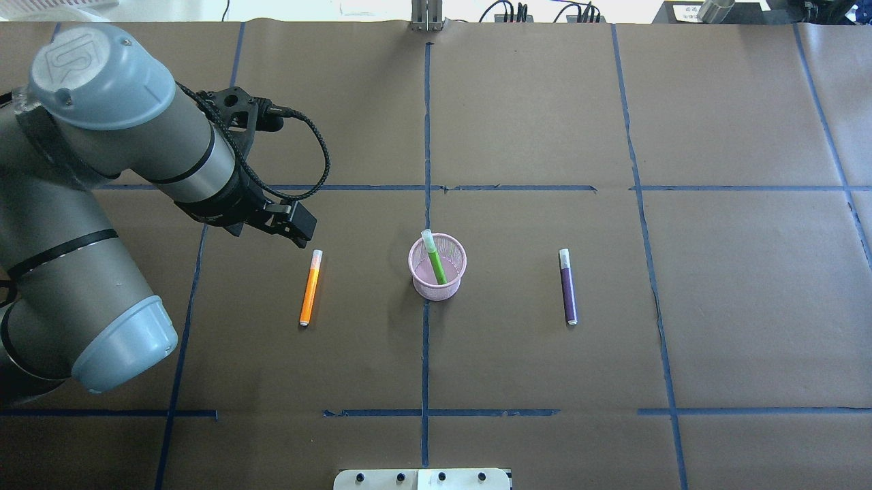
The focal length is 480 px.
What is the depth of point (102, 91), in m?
0.31
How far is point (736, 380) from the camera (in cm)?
78.3
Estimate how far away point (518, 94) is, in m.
0.98
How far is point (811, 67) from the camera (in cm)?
100.5
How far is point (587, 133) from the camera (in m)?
0.94
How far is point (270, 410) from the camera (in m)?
0.76
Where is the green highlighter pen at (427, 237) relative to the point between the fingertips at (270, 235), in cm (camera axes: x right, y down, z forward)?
20.1, 0.1, 13.5
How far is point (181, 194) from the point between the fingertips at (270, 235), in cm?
19.4
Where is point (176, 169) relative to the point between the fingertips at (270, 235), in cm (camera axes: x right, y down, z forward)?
0.0, -5.0, -22.4
